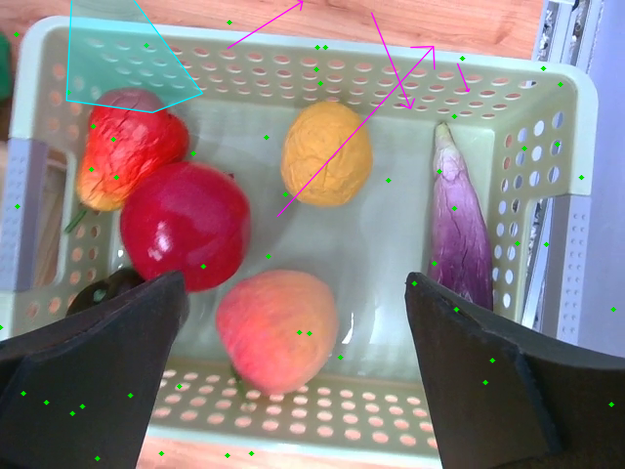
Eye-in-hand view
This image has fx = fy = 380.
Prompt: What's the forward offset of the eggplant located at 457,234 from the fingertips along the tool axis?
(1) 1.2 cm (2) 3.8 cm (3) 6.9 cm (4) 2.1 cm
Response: 3

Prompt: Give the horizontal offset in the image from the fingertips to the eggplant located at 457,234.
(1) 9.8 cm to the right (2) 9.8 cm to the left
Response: 1

